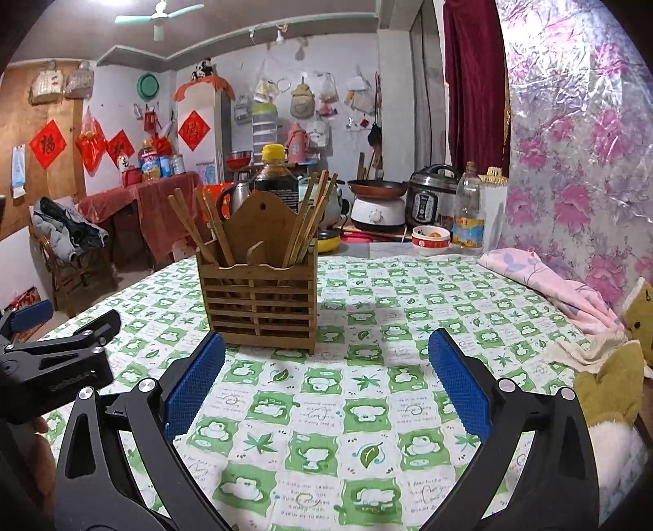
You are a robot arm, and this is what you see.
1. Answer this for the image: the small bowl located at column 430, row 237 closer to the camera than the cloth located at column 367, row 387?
no
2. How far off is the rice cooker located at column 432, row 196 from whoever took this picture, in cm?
Maybe 87.3 cm.
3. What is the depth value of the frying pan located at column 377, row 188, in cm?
Estimated at 88.0 cm.
